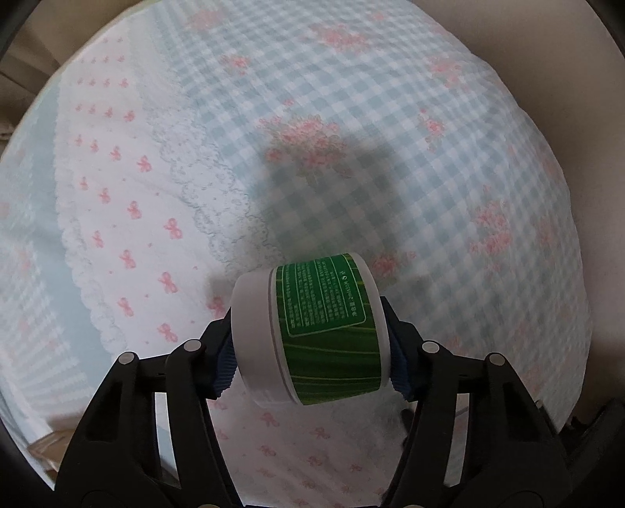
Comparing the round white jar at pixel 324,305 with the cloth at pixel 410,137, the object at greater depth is the cloth.
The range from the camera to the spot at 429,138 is 4.8 inches.
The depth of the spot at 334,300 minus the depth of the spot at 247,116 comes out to -1.4 inches.
